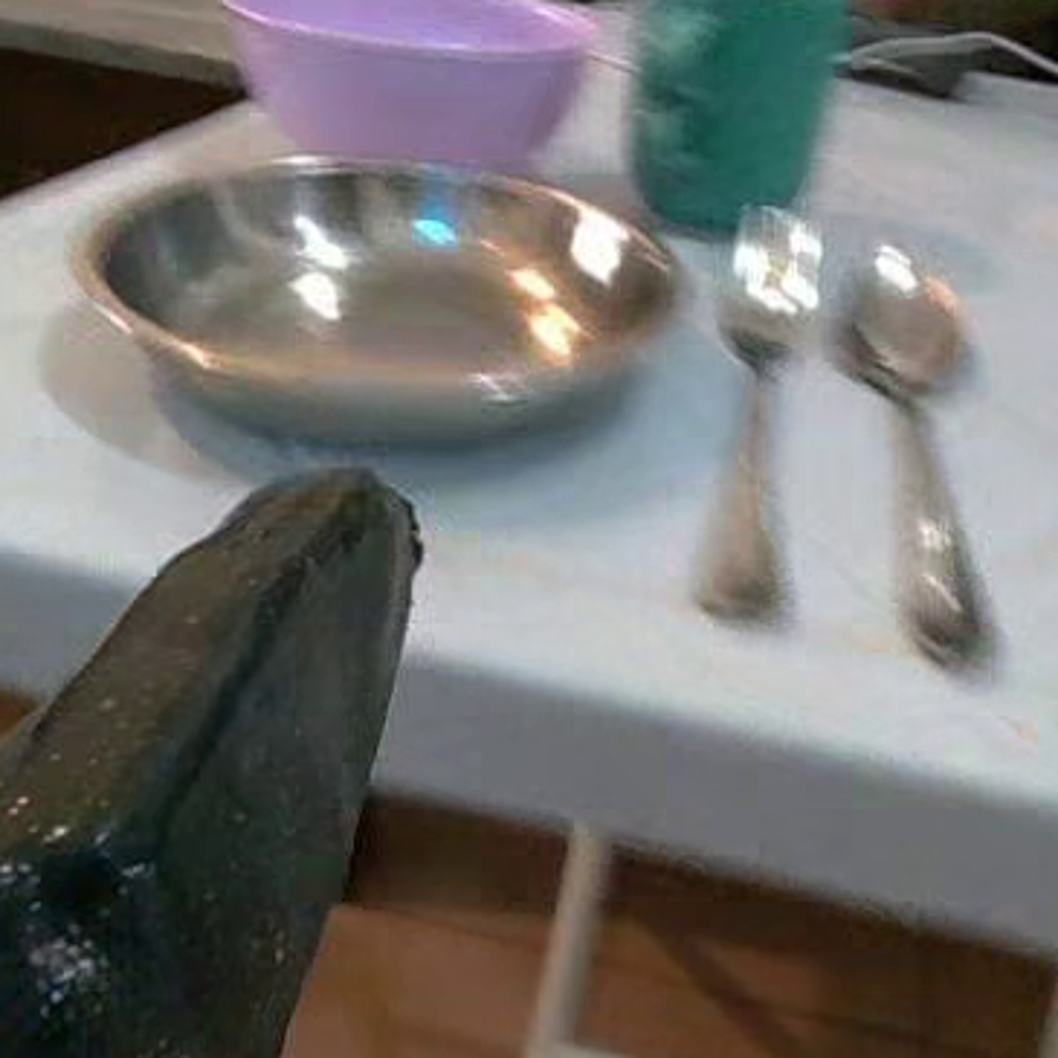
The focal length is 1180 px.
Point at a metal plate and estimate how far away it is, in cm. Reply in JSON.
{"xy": [384, 285], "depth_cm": 35.8}
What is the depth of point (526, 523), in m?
0.270
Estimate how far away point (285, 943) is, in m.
0.074
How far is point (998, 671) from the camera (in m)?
0.248
